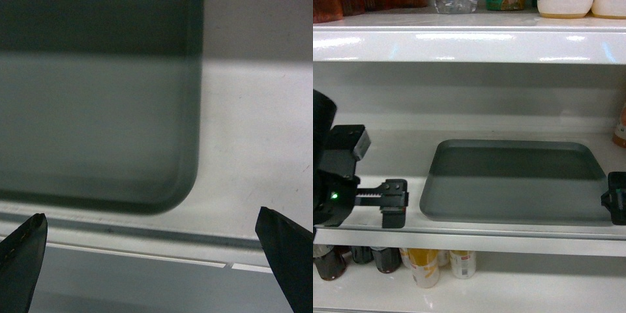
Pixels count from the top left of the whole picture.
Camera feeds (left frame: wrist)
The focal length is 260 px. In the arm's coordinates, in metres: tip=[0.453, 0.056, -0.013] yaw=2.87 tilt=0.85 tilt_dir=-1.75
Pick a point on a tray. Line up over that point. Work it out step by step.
Tray: pixel (53, 111)
Spot straight below the gripper: (152, 233)
Error right in the picture: about -0.074 m
Error up in the picture: about 0.090 m
Picture right, in the arm's axes = (cos(yaw), sin(yaw)) = (cos(2.87), sin(2.87)) = (-0.963, 0.268)
Picture up, in the arm's axes = (-sin(yaw), cos(yaw)) = (-0.268, -0.963)
Move = error right * picture right + error up * picture up = -0.074 * (-0.963, 0.268) + 0.090 * (-0.268, -0.963) = (0.047, -0.107) m
Target = tip + move = (0.453, 0.056) + (0.047, -0.107) = (0.500, -0.051) m
Length of the move = sqrt(0.047^2 + (-0.107)^2) = 0.117 m
Already lined up (within 0.02 m)? 0.117 >= 0.02, so no
